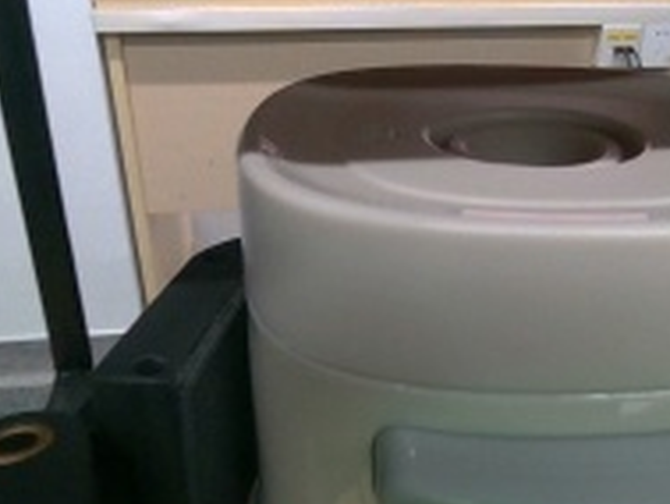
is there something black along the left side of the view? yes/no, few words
Yes, black parts on the left
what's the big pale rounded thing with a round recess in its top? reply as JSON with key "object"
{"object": "cream-white canister"}
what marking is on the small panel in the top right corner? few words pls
a yellow label strip
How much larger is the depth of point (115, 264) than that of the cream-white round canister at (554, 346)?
152.7 centimetres, approximately.
